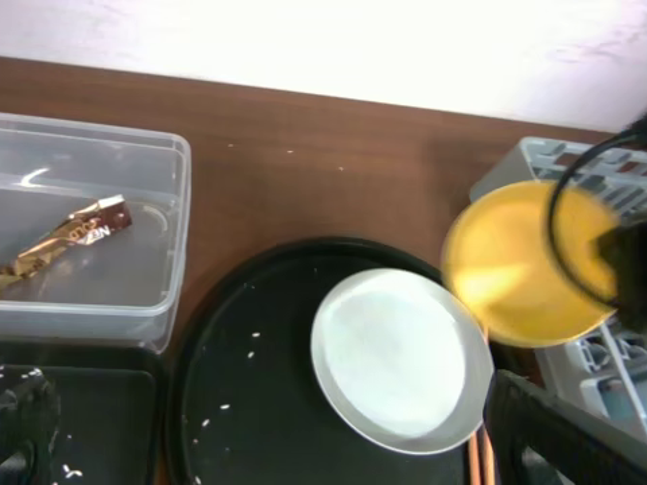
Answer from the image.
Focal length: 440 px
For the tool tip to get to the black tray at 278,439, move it 1 millimeter to the right, 257 millimeters down and 202 millimeters forward.
